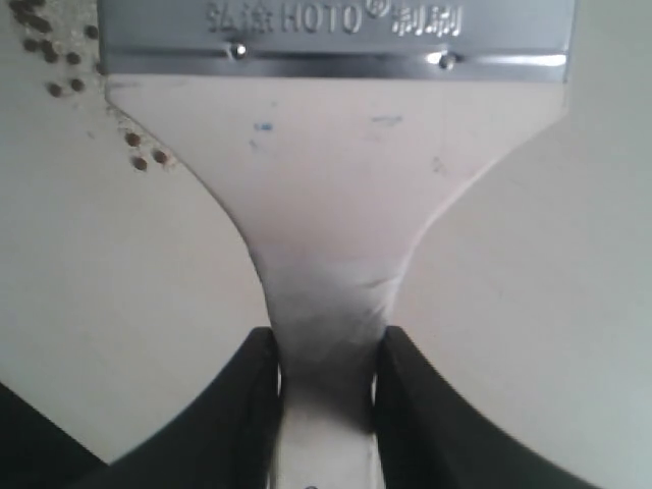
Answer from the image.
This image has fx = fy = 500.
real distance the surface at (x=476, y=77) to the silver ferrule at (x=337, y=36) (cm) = 2.9
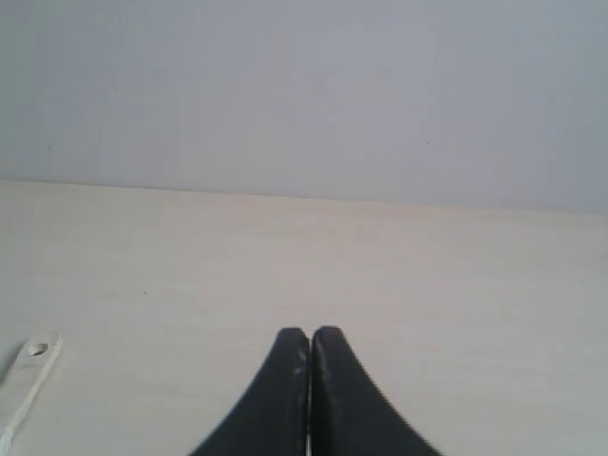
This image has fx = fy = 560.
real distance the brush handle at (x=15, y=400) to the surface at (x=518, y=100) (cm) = 55.6
